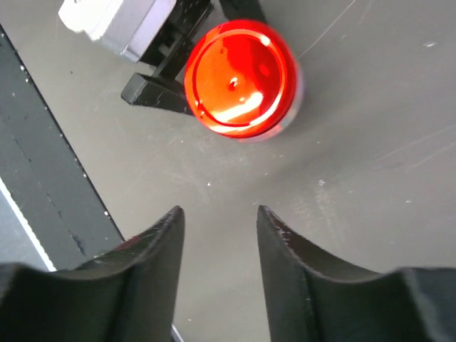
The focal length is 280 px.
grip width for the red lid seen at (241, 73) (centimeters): 6.3
